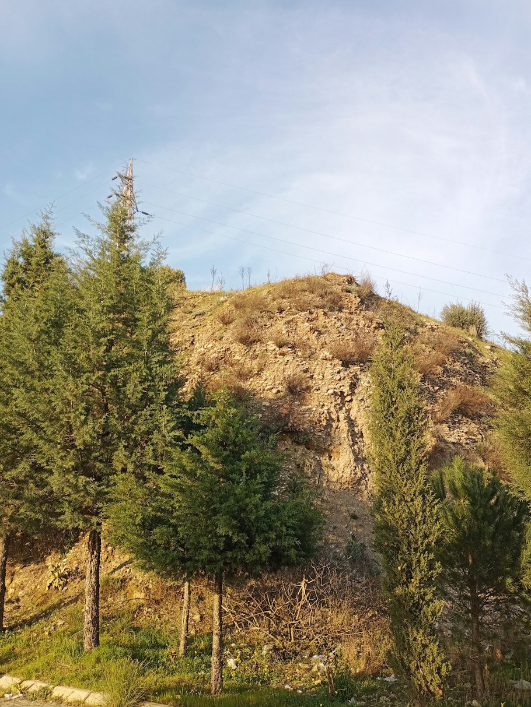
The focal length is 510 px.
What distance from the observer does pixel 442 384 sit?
21.6 meters

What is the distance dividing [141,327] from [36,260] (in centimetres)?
781

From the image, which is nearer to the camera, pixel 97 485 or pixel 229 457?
pixel 229 457

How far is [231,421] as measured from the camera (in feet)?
28.9

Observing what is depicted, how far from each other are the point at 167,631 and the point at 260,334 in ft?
40.5

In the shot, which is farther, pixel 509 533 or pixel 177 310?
pixel 177 310

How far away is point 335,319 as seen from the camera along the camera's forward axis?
2283cm

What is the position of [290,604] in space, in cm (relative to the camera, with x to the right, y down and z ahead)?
(55, 542, 1103)

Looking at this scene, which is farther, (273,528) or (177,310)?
(177,310)

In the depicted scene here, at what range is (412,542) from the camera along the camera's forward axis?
7.74 metres

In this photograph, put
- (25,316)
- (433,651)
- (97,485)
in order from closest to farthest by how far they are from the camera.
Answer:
(433,651) → (97,485) → (25,316)

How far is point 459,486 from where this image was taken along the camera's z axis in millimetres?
9803

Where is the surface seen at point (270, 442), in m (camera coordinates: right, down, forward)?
(0.11, 2.00, 11.43)

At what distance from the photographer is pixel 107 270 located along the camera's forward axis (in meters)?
11.9

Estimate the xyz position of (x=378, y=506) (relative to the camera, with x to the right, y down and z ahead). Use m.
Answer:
(1.80, 2.45, 8.11)

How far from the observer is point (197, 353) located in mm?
21888

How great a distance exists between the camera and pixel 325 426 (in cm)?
1785

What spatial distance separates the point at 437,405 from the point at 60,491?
1422 cm

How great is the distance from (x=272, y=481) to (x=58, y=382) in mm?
5287

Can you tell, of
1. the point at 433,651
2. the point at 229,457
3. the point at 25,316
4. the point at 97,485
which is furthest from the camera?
the point at 25,316

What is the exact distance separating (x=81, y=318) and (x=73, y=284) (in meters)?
1.91

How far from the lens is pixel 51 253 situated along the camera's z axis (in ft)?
56.6

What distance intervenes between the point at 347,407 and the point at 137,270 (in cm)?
997
